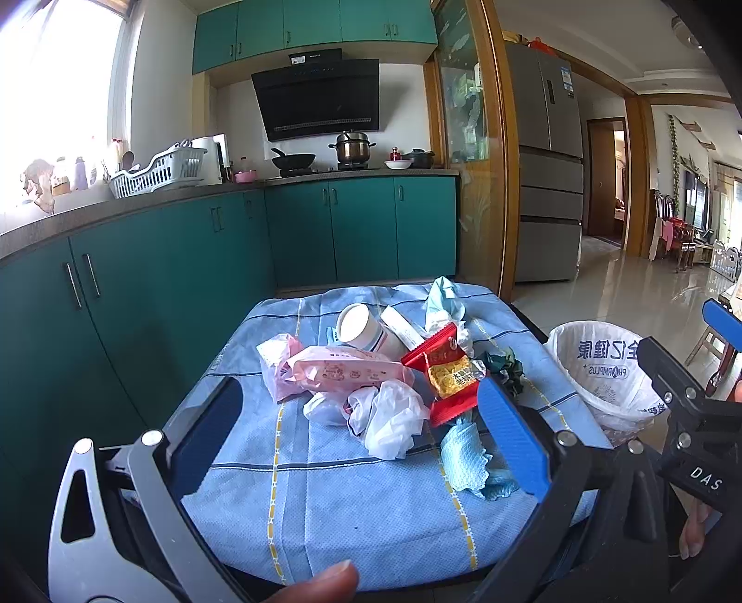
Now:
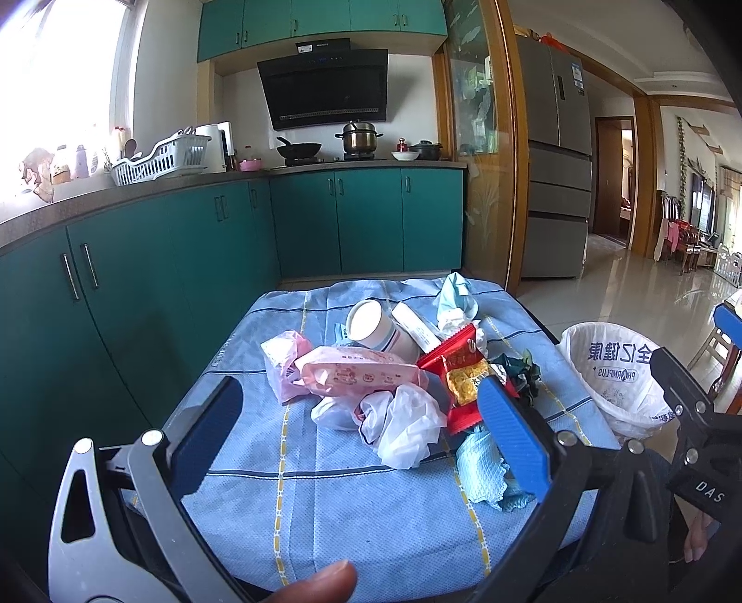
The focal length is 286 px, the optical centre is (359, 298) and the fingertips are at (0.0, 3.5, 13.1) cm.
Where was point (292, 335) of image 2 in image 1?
[285, 336]
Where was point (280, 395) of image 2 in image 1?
[275, 394]
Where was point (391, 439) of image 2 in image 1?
[375, 429]
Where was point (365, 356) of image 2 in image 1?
[352, 354]
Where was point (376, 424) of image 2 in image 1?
[362, 416]
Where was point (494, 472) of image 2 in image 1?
[476, 461]
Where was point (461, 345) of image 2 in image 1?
[442, 343]
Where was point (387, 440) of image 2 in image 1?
[373, 431]
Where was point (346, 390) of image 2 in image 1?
[334, 386]
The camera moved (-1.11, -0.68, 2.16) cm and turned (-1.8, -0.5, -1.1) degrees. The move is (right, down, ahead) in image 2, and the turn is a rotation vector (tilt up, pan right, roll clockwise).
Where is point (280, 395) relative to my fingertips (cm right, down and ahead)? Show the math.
Same point in image 1: (275, 394)
Lens distortion: small
Corrected for the turn = (275, 394) rotated by (1.8, 0.5, 1.1) degrees = (277, 382)
Parallax in y = 382 - 395 = -13 px
Pixels from centre = 382 - 298 = 84 px
Depth = (focal length * move down - pixels from centre * move ahead) / parallax = (286 * (-0.68) - 84 * 2.16) / (-13) = (-194.48 - 181.44) / (-13) = -375.92 / (-13) = 28.9 cm
Right of the camera ≈ -8.6 cm
Down from the camera ≈ 10.5 cm
From the fingertips = (right, down, depth) - fingertips = (-8.6, 10.5, 28.9) - (0.0, 3.5, 13.1) = (-8.6, 7.0, 15.8) cm
Between the fingers? no
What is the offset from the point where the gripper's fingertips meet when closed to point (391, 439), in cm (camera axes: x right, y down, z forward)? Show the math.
Same point in image 1: (375, 429)
Lens distortion: too large to triangulate
Depth ≈ 20.8 cm
Right of the camera ≈ 2.5 cm
Down from the camera ≈ 11.3 cm
From the fingertips = (right, down, depth) - fingertips = (2.5, 11.3, 20.8) - (0.0, 3.5, 13.1) = (2.5, 7.8, 7.7) cm
Between the fingers? no
